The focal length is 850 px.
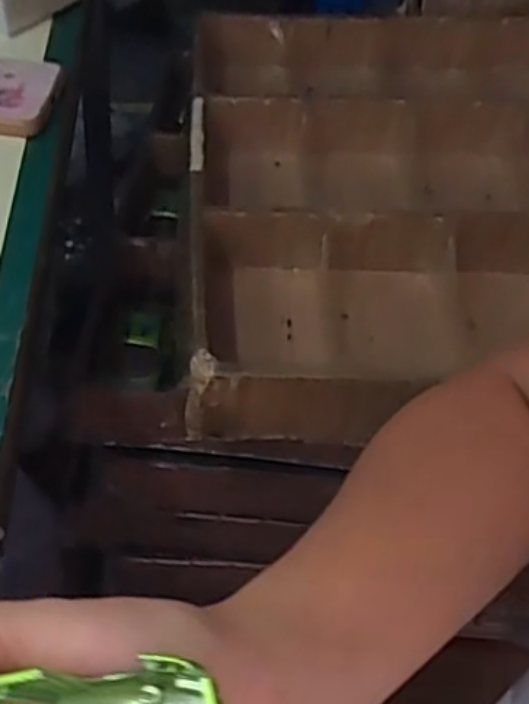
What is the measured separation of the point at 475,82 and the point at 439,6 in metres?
0.09

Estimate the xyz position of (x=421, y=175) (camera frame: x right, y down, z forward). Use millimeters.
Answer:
(121, -136, 718)

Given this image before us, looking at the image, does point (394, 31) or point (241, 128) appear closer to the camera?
point (241, 128)

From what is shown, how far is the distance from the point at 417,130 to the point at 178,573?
38.6 centimetres

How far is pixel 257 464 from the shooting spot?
0.54 meters

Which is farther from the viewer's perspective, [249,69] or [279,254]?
[249,69]

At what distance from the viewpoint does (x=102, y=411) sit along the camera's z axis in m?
0.53

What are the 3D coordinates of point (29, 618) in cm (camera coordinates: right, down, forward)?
(-6.1, 6.9, 21.0)

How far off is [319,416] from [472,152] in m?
0.33

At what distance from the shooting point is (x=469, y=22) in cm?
83.4

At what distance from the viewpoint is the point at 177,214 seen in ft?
2.15

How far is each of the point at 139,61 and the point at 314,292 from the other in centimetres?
138.0

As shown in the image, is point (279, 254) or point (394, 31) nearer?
point (279, 254)

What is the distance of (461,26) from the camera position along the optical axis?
0.84 meters

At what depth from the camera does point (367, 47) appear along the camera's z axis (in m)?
0.82

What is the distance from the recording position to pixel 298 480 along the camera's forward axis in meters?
0.55

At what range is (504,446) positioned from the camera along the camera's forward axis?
0.33m

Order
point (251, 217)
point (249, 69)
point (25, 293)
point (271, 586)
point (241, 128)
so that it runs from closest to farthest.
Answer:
point (271, 586)
point (25, 293)
point (251, 217)
point (241, 128)
point (249, 69)

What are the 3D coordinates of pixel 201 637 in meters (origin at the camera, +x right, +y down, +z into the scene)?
(-0.016, 0.075, 0.217)

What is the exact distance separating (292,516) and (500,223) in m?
0.23

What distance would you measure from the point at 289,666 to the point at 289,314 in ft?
1.14

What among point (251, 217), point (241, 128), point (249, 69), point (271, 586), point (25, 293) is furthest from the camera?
point (249, 69)

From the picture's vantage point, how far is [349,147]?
2.291 ft
